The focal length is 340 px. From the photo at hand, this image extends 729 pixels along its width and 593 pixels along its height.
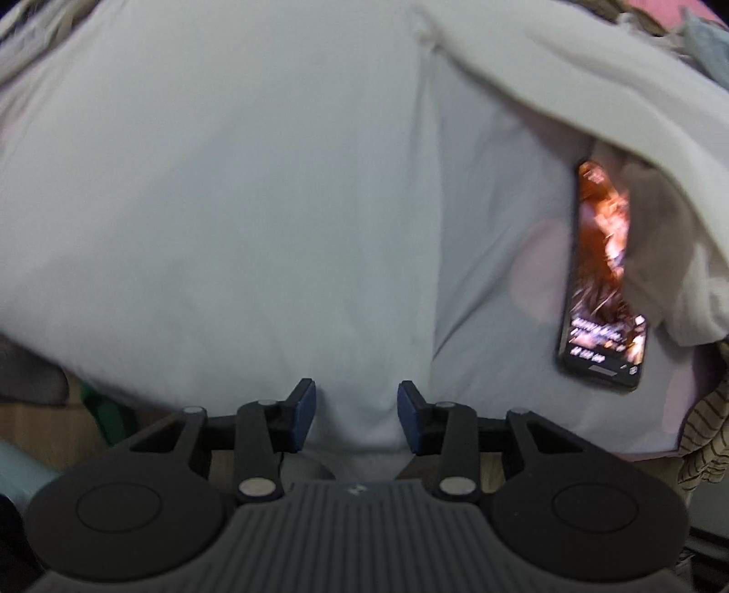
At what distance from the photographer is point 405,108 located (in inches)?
8.28

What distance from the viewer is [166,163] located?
7.95 inches

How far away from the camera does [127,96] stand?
220 millimetres

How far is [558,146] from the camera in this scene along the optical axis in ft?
0.69

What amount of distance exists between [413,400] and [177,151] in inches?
9.01

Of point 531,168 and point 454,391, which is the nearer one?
point 454,391

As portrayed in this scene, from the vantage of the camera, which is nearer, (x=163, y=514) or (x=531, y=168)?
(x=163, y=514)

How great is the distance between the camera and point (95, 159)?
20.5 centimetres

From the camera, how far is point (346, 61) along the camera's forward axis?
0.726 feet

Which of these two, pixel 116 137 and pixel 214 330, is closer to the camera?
pixel 214 330

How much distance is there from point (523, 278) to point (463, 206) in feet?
0.19

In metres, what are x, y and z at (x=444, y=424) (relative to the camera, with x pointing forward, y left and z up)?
(0.094, -0.024, -0.034)

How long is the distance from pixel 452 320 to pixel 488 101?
7.04 inches

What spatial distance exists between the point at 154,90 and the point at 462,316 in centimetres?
31.7

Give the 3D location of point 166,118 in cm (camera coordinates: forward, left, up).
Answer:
(21.2, 15.7, 15.4)

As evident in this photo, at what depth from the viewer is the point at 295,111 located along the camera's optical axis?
0.21 metres

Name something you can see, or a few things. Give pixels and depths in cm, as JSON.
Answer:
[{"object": "phone", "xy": [601, 273], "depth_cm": 18.1}, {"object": "cover", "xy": [501, 297], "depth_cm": 18.7}]

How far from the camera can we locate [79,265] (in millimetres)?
185
